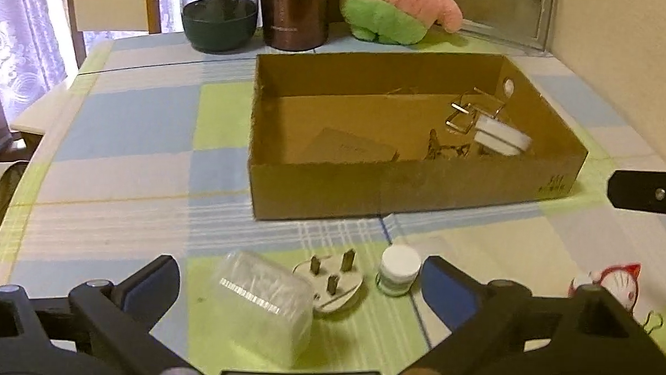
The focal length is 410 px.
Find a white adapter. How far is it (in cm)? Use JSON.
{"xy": [502, 139], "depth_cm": 38.0}
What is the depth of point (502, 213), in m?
0.367
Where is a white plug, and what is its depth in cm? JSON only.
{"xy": [331, 285], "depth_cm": 28.2}
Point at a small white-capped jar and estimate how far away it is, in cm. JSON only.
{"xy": [400, 268], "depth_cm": 29.3}
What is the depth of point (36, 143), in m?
1.105
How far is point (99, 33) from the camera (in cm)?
126.6
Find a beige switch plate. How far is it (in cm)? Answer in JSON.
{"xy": [350, 147], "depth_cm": 42.9}
